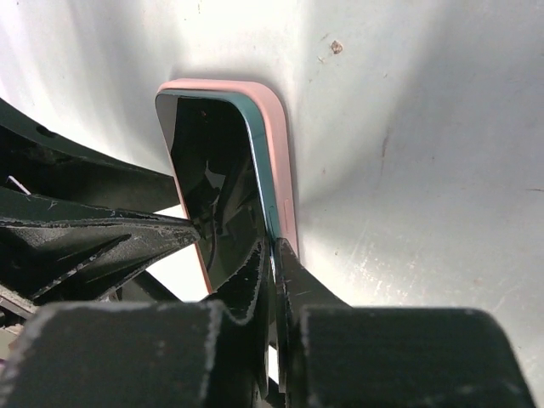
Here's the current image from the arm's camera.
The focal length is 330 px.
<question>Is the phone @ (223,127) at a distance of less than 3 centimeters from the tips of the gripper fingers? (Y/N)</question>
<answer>N</answer>
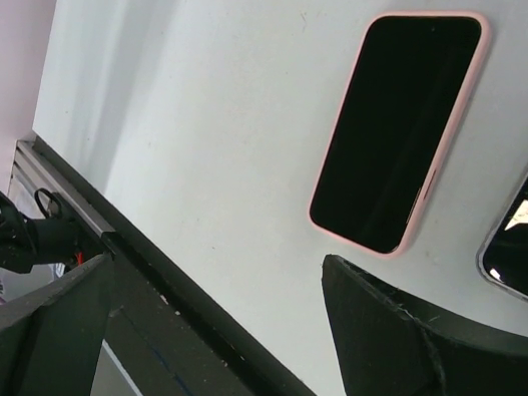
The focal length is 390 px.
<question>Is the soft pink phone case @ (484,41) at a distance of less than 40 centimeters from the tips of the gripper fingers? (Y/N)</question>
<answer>Y</answer>
